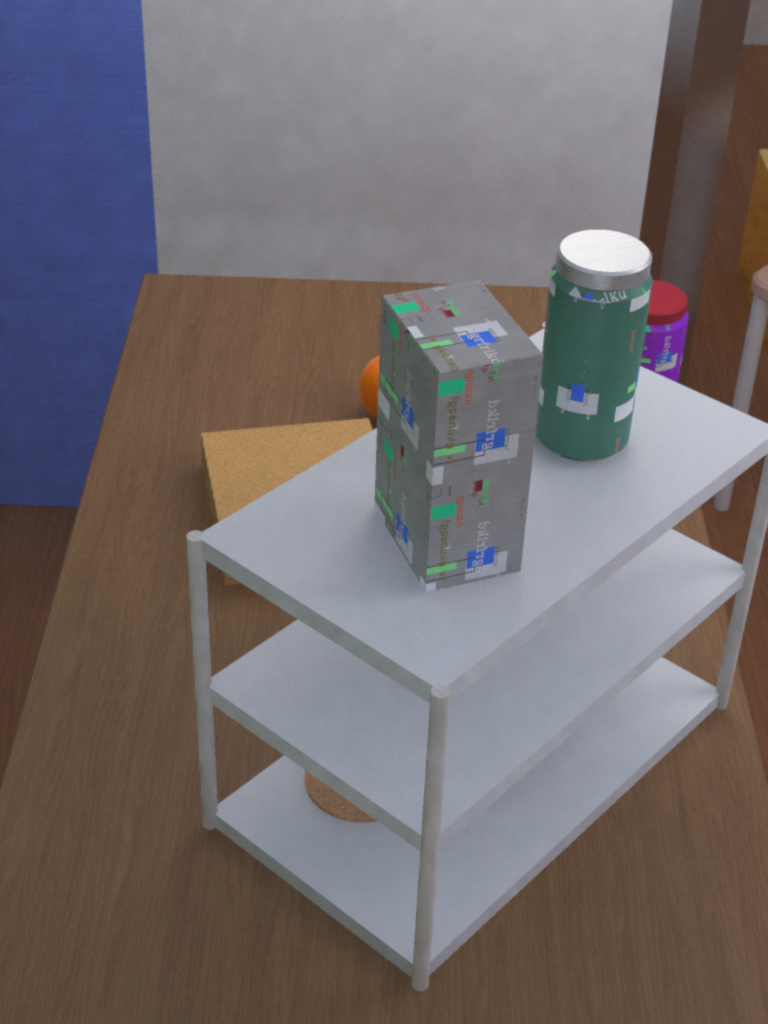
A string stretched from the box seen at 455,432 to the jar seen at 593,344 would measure 174 mm.
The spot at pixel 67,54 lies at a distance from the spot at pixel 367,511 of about 1445 mm.
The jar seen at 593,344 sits 1075 mm from the camera.
